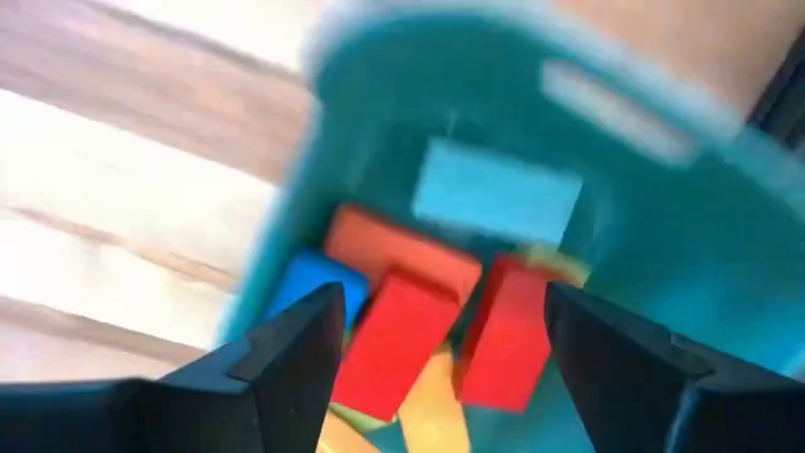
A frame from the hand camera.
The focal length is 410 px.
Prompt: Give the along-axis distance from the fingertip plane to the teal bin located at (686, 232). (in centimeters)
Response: Something like 7.2cm.

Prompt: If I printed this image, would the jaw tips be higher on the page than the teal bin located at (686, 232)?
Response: No.

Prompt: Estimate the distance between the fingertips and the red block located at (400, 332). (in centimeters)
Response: Distance is 5.7cm.

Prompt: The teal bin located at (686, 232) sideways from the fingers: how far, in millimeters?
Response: About 110mm to the right.

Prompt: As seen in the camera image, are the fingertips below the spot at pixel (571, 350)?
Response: No.

